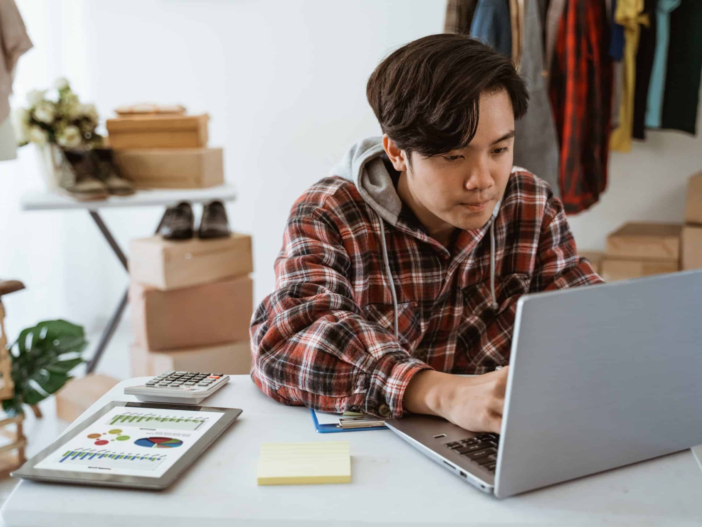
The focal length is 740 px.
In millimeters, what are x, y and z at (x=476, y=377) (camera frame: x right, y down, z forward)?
(152, 137, 887)

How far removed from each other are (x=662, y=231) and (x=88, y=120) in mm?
2174

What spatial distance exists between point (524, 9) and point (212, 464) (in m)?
2.03

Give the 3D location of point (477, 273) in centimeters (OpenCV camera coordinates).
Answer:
(22, 2, 125)

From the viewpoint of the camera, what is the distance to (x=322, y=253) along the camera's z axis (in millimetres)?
1105

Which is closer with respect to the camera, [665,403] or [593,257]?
[665,403]

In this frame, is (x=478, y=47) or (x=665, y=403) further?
(x=478, y=47)

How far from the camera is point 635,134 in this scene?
2701mm

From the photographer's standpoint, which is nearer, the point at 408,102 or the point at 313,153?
the point at 408,102

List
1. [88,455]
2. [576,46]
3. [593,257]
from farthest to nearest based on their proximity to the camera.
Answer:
[593,257]
[576,46]
[88,455]

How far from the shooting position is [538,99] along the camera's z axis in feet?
7.73

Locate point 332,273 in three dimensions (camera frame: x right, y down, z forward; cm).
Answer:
(-3, 1, 107)

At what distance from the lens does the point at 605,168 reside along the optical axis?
261 cm

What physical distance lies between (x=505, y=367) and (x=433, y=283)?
38cm

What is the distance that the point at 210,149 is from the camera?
2683 millimetres

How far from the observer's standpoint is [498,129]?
41.2 inches

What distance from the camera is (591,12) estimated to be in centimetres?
251

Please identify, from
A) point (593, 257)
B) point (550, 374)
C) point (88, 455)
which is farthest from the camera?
point (593, 257)

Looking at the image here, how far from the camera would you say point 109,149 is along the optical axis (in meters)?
2.58

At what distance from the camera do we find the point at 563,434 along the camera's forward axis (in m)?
0.69

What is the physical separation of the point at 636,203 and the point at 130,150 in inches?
80.9

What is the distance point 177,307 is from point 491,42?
137 centimetres

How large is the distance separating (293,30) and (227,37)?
1.06 feet
